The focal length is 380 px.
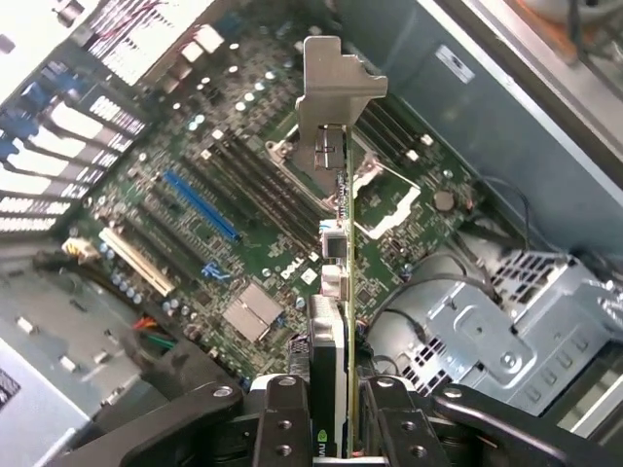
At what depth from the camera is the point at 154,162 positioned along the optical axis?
37.2 centimetres

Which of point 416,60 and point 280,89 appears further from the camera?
point 280,89

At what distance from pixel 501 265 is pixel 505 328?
10.8 cm

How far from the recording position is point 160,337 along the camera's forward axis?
0.344 metres

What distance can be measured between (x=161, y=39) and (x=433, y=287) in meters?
0.340

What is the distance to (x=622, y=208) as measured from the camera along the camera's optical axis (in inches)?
9.54

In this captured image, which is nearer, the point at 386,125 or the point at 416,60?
the point at 416,60

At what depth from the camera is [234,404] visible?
94 millimetres

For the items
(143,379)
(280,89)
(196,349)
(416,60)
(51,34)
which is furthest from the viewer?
(280,89)

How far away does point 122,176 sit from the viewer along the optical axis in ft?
1.222

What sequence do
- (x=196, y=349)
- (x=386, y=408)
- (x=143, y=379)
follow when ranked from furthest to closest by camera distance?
(x=196, y=349)
(x=143, y=379)
(x=386, y=408)

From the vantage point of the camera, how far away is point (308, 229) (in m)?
0.375

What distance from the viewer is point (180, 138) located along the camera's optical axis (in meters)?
0.372

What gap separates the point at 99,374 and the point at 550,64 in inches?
20.31

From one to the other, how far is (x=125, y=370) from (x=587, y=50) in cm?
54.6

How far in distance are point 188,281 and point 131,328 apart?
6.5cm

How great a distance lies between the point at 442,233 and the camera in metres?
0.383

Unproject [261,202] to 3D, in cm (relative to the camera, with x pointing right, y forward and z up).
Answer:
(-4.8, 37.3, 3.4)

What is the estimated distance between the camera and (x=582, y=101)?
0.410 metres

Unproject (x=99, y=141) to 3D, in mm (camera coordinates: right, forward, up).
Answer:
(-178, 320, 81)

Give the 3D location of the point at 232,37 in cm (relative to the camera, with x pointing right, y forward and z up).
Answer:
(-7.6, 36.8, 19.4)

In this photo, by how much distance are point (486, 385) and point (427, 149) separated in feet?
0.720

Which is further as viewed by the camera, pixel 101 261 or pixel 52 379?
pixel 101 261
